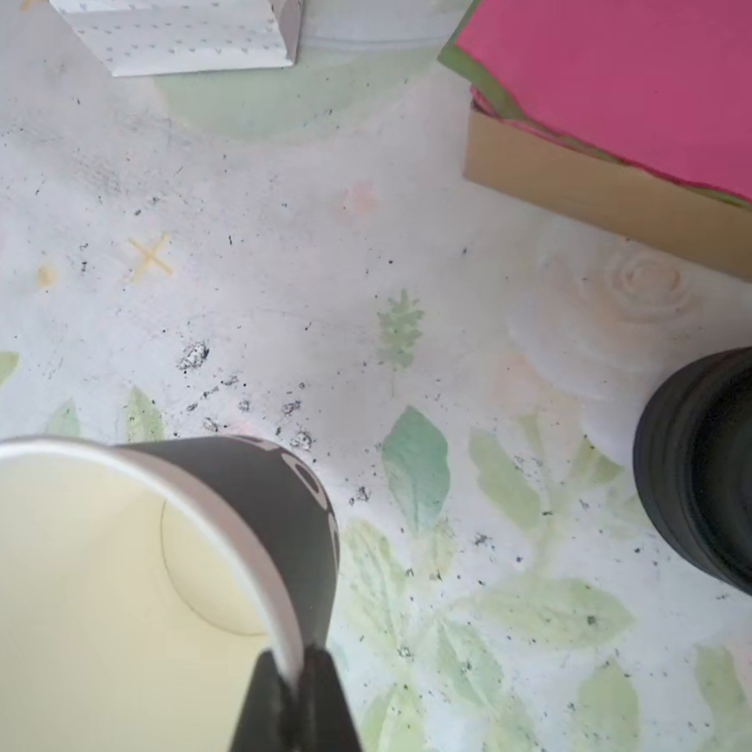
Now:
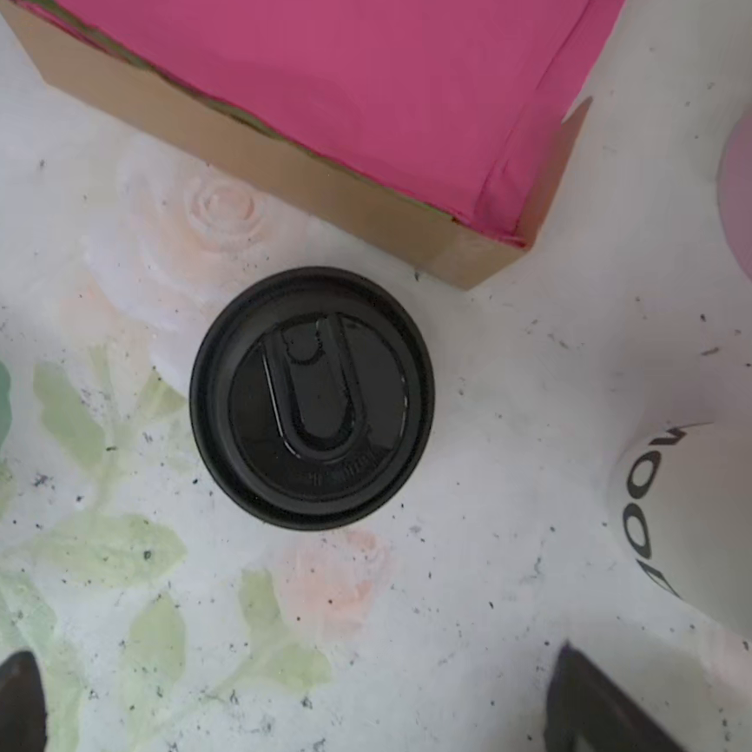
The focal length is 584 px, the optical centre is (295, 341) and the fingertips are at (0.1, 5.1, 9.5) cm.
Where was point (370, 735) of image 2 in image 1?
out of view
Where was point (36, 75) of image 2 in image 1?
[457, 174]
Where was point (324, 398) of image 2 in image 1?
out of view
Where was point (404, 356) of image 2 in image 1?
out of view
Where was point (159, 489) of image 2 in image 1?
[599, 555]
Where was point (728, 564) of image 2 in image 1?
out of view
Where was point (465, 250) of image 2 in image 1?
out of view
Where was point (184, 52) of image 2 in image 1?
[657, 147]
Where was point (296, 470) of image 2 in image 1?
out of view
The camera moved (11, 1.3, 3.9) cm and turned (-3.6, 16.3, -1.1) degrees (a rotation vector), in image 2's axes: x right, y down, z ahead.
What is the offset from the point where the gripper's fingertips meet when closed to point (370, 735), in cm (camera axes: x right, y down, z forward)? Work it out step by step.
Same point in image 1: out of view, so can't triangulate
Depth by eye ~ 24.0 cm
Right of the camera ~ 3.1 cm
Down from the camera ~ 15.1 cm
From the fingertips = (right, down, depth) - fingertips = (3.1, 15.1, 24.0) - (0.1, 5.1, 9.5) = (3.0, 10.0, 14.5) cm
Between the fingers? no
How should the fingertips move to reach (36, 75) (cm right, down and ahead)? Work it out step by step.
Same point in image 1: (457, 174)
Lens distortion: small
Corrected for the turn = (457, 174) rotated by (3.6, -16.3, 1.1) degrees = (292, 142)
Disparity in x = 292 - 36 = 256 px
Pixels from centre = 292 - 295 = -3 px
Depth = (focal length * move right - pixels from centre * move ahead) / disparity = (584 * 11 - (-3) * 3.9) / 256 = (6424 - (-11.7)) / 256 = 6435.7 / 256 = 25.1 cm
Right of the camera ~ -11.2 cm
Down from the camera ~ -10.7 cm
From the fingertips = (right, down, depth) - fingertips = (-11.2, -10.7, 25.1) - (0.1, 5.1, 9.5) = (-11.3, -15.8, 15.6) cm
Between the fingers? no
